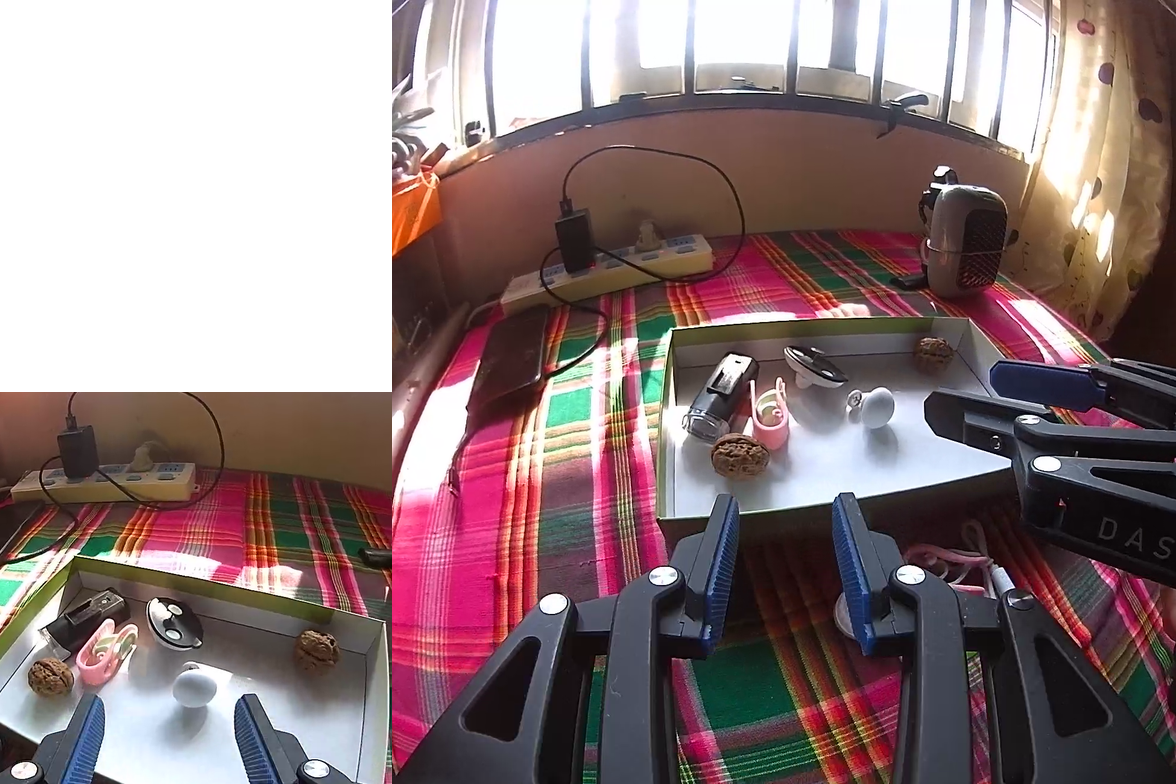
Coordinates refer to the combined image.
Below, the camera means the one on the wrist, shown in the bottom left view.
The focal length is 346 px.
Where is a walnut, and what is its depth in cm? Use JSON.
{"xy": [50, 677], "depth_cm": 20.2}
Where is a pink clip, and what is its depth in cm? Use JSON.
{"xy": [107, 653], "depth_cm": 22.0}
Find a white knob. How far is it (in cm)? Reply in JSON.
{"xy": [193, 686], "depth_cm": 19.5}
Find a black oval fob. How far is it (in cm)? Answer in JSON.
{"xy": [175, 624], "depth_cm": 23.4}
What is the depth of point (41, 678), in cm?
20.2
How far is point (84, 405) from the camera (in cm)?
46.0
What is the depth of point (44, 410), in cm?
47.5
